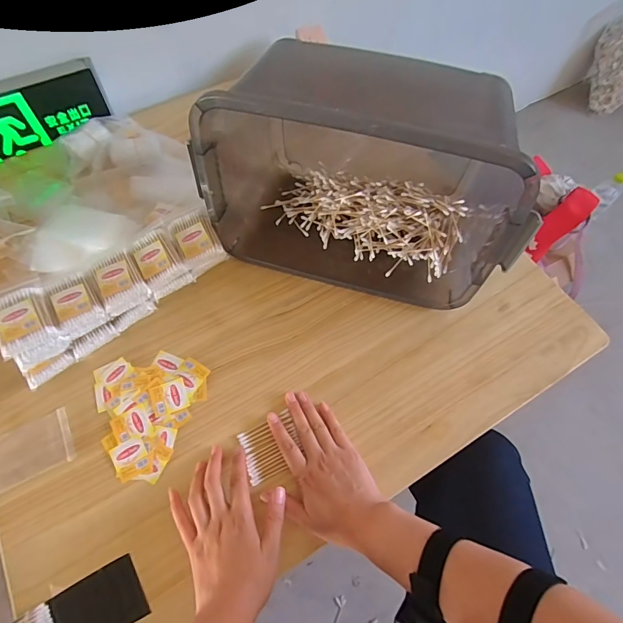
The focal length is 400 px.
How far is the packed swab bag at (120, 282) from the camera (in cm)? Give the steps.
Edges: (105, 259), (131, 308)
Physical span ≈ 7.2 cm
Span in pixels = √((131 - 105)² + (308 - 259)²) = 55 px
Distance = focal length × physical span / span in pixels = 400 × 7.2 / 55 = 52.4 cm
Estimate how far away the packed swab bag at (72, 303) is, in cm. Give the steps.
Edges: (60, 280), (88, 333)
Physical span ≈ 7.6 cm
Span in pixels = √((88 - 60)² + (333 - 280)²) = 60 px
Distance = focal length × physical span / span in pixels = 400 × 7.6 / 60 = 50.7 cm
